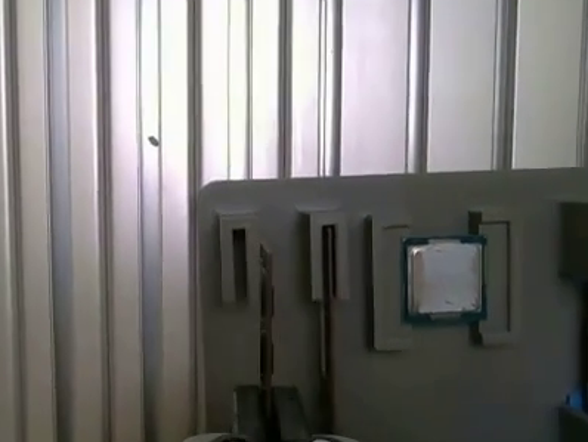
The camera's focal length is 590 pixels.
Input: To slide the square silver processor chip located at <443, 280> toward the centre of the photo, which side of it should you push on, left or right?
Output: right
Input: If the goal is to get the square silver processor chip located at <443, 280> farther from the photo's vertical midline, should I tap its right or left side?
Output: left
